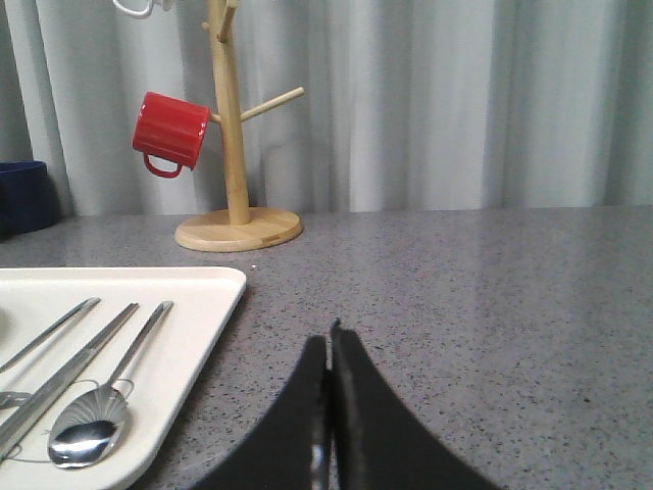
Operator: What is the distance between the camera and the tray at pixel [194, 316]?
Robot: 39.4 cm.
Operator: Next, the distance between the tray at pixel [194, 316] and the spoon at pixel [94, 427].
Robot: 13.8 cm.
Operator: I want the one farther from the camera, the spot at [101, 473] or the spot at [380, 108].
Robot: The spot at [380, 108].
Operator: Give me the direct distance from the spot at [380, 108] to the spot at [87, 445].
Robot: 49.9 cm.
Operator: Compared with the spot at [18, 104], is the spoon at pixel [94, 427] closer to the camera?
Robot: Yep.
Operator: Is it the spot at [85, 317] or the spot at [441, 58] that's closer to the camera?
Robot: The spot at [85, 317].
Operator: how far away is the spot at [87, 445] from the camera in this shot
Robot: 25.3 cm.
